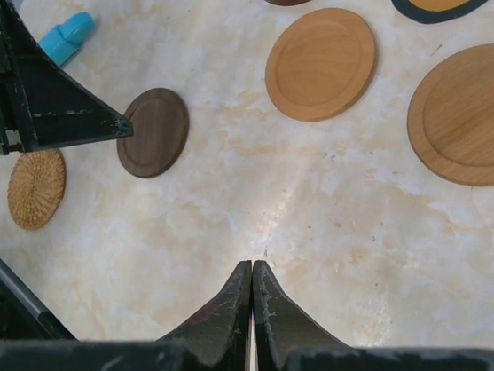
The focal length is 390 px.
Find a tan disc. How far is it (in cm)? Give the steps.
Location: (491, 106)
Edge pixels: (491, 44), (491, 185)
Size in pixels = 185 - 44 = 141 px
Actual size ~ 9.1 cm
Depth = focal length * actual size / size in pixels = 390 * 9.1 / 141 = 25.2 cm
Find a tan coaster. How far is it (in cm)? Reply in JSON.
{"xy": [37, 177], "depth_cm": 45.2}
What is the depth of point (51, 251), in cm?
43.0
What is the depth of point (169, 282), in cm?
34.3
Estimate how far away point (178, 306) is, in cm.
33.4
